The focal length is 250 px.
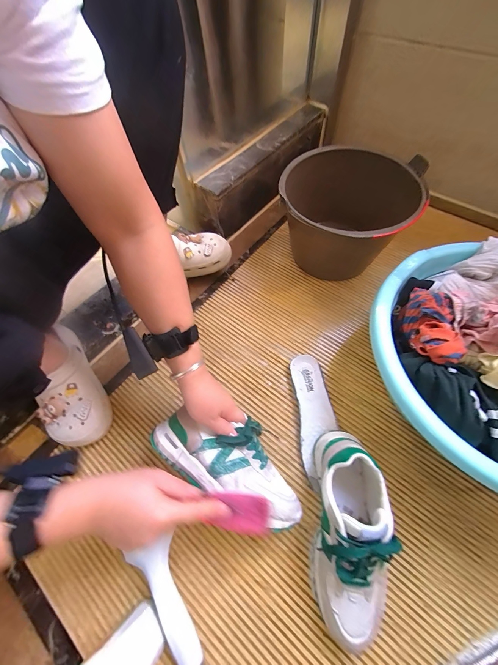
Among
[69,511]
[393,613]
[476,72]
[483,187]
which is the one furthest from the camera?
[483,187]

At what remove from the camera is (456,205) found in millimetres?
687

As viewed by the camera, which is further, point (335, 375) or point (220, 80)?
point (220, 80)

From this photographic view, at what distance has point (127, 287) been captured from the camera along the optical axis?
0.321 metres

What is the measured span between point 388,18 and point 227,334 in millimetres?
726

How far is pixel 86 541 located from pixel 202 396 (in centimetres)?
30.4

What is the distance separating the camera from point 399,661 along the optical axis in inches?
12.50

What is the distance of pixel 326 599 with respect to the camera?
0.321 metres

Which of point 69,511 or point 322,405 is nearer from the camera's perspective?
point 69,511

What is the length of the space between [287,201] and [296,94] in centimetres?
54.9

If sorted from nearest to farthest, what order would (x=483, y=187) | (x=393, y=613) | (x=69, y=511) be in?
(x=69, y=511), (x=393, y=613), (x=483, y=187)

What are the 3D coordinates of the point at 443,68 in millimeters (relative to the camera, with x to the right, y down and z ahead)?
(431, -583, 560)

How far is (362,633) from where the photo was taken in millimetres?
302

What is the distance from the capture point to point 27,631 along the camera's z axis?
366 millimetres

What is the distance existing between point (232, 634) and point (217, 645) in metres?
0.022

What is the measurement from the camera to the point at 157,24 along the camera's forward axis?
0.279 meters

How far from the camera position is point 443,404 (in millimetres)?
311

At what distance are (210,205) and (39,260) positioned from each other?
369 millimetres

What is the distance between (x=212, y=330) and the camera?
0.564m

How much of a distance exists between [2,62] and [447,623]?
71.3 cm

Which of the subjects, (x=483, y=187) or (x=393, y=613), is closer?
(x=393, y=613)

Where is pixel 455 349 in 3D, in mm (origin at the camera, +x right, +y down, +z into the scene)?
(262, 22, 322)

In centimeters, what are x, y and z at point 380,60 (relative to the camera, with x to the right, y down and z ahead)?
(33.2, -68.6, 64.0)
